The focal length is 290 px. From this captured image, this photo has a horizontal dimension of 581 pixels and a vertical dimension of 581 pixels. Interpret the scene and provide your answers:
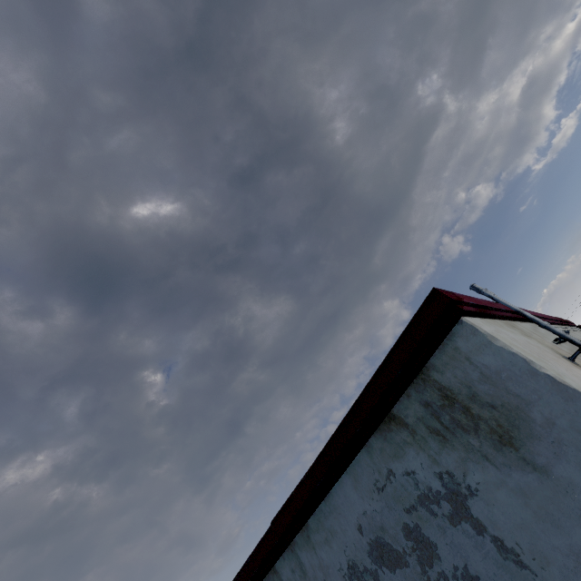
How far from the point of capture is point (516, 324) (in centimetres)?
313

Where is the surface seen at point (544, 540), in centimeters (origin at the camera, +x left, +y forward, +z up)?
(-150, 171, -147)

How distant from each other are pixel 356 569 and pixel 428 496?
1093 millimetres

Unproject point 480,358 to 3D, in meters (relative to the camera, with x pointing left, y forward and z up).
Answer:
(-1.33, 2.03, -0.47)

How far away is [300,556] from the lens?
10.0 feet

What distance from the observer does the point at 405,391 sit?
94.4 inches

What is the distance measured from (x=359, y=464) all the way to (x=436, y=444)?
78cm

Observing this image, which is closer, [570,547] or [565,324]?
[570,547]

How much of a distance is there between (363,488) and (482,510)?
95cm

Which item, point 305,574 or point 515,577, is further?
point 305,574

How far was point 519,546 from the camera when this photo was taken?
179 centimetres

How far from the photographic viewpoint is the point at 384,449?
8.15ft

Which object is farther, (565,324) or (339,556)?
(565,324)

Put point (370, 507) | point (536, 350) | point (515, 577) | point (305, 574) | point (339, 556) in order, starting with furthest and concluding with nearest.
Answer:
point (305, 574) > point (339, 556) > point (370, 507) > point (536, 350) > point (515, 577)

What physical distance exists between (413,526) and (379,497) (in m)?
0.31

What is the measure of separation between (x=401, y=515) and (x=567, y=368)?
5.58 ft

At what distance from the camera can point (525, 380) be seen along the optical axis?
184cm

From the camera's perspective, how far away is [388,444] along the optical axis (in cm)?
246

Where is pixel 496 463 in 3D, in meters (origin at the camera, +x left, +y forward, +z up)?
(-1.35, 1.91, -1.14)

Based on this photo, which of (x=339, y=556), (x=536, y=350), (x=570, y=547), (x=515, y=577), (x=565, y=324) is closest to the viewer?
(x=570, y=547)

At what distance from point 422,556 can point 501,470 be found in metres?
0.96

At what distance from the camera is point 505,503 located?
6.10 ft

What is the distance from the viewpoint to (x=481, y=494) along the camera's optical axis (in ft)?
6.41
